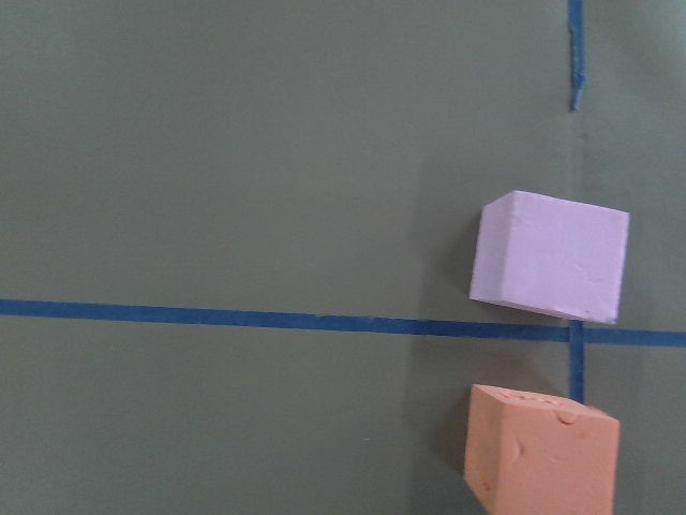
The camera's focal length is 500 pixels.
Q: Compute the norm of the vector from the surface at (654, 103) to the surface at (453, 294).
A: 0.186m
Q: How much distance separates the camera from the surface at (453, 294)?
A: 0.320m
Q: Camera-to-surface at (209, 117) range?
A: 0.322m
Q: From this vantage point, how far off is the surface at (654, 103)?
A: 0.330m
